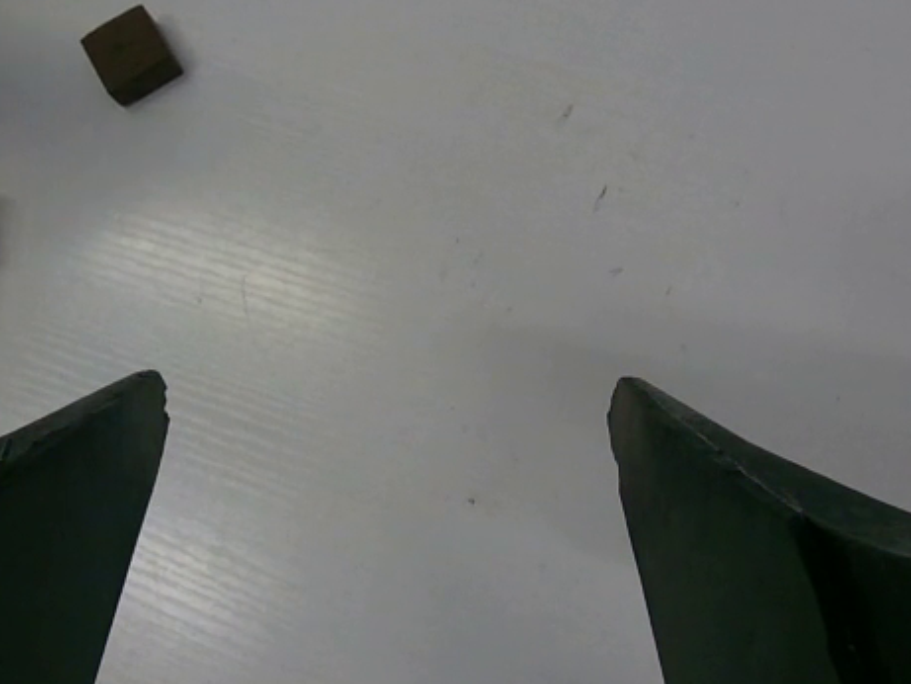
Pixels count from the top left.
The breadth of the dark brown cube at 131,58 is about 2.9 cm.
